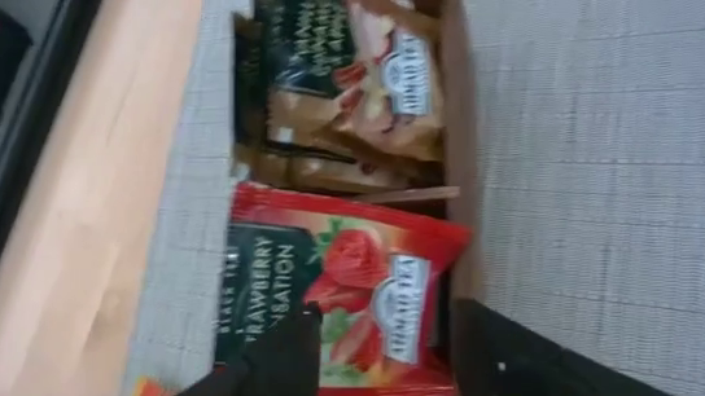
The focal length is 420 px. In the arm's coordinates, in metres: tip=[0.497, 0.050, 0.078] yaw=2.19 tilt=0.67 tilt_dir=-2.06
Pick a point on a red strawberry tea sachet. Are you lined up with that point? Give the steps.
Red strawberry tea sachet: pixel (354, 304)
Where the gripper would land, going straight down: (397, 314)
Gap right in the picture ≈ -0.011 m
Gap up in the picture ≈ 0.003 m
Picture right, in the arm's axes = (cos(yaw), sin(yaw)) = (cos(2.19), sin(2.19)) = (-0.580, 0.814)
Picture up, in the arm's axes = (-sin(yaw), cos(yaw)) = (-0.814, -0.580)
Move = gap right × picture right + gap up × picture up = -0.011 × (-0.580, 0.814) + 0.003 × (-0.814, -0.580) = (0.004, -0.011) m
Target = tip + move = (0.497, 0.050) + (0.004, -0.011) = (0.501, 0.039) m
Distance to move = √(0.004² + (-0.011)²) = 0.012 m
Lined up (within 0.02 m)? 0.012 < 0.02, so yes
